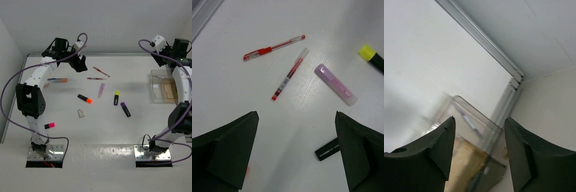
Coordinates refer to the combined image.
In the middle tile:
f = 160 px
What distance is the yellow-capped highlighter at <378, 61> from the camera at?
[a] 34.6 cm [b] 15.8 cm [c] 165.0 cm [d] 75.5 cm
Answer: [a]
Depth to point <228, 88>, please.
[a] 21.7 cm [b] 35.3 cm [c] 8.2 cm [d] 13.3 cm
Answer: [b]
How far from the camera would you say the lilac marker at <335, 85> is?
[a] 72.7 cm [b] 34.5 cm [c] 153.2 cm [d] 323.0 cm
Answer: [b]
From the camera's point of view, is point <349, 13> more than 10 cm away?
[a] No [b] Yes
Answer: [b]
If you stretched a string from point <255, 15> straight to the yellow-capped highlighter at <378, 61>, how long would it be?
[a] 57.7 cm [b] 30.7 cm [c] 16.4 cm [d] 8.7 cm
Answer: [b]
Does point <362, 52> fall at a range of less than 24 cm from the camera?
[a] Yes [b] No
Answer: [b]
